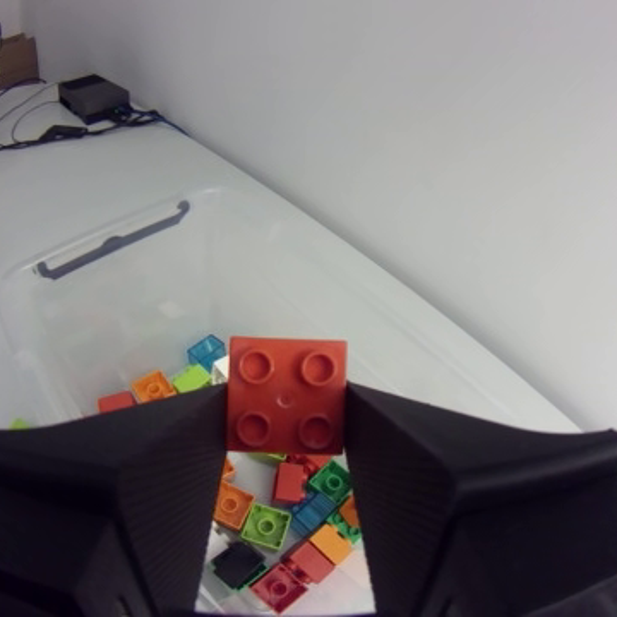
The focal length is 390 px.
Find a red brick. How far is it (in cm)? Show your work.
Position in the image: (285, 393)
Edge pixels: (284, 453), (288, 339)
Apparent size = √((288 - 284)² + (453 - 339)²) = 114 px
True size ≈ 2.9 cm
Depth = focal length · true size / apparent size = 390 · 2.9 / 114 = 9.9 cm
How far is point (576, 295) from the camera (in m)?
0.343
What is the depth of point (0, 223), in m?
0.479
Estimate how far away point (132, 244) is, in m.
0.259
